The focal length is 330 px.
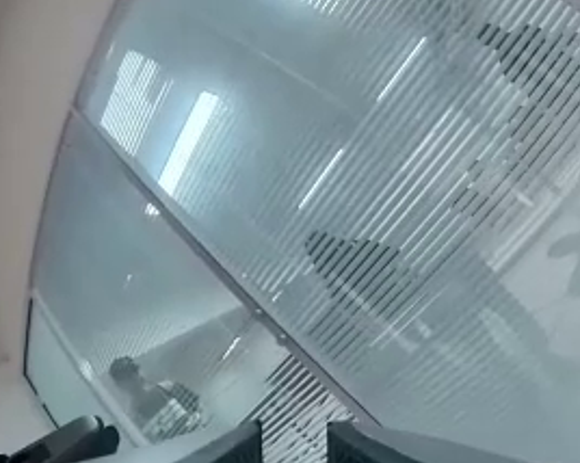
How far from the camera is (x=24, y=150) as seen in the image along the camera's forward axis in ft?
4.598

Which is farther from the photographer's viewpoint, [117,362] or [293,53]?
[117,362]

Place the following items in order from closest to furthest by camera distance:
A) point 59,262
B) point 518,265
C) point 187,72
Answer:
point 518,265 → point 187,72 → point 59,262

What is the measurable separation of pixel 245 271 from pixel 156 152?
493 millimetres

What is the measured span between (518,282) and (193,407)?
1086 mm

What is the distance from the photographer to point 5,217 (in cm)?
158.0

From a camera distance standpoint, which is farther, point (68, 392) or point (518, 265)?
point (68, 392)

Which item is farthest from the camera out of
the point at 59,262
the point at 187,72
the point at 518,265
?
the point at 59,262

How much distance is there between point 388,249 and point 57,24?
1.727 m

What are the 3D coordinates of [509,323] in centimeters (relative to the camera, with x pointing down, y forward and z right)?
(19.9, 63.4, 49.4)

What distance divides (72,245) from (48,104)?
0.671 m

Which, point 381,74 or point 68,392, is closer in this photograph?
point 381,74

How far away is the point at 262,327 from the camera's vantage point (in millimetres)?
889

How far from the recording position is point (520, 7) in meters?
0.554

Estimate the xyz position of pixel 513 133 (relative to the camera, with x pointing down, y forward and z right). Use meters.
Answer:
(-0.216, 0.607, 0.472)

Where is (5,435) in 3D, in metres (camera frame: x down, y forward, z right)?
(1.281, 1.466, -1.853)

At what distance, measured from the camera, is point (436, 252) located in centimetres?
69.9

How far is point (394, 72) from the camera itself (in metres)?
0.699

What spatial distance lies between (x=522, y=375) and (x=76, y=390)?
6.271ft

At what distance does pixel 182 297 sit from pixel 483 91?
1002 millimetres

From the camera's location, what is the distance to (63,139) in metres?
1.229

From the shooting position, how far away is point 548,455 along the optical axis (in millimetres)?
584

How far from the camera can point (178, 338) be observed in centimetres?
104.3
